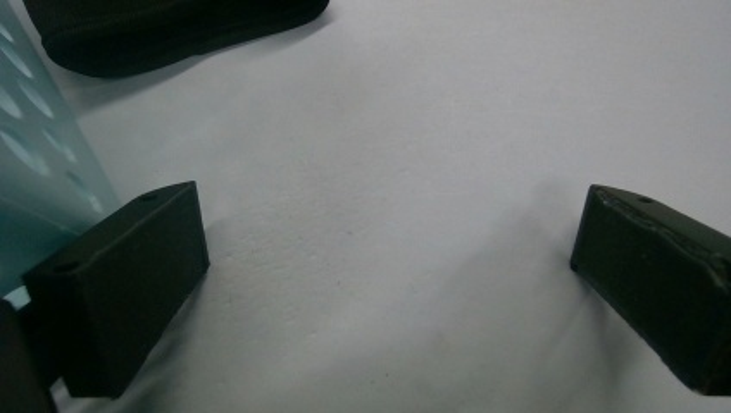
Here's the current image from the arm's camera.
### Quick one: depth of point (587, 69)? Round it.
0.13 meters

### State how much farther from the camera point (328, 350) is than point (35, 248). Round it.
0.03 meters

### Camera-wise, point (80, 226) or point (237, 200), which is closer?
Point (80, 226)

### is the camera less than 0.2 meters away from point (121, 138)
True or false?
True

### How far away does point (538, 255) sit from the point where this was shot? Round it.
0.10 meters

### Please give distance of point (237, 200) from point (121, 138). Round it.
0.04 meters

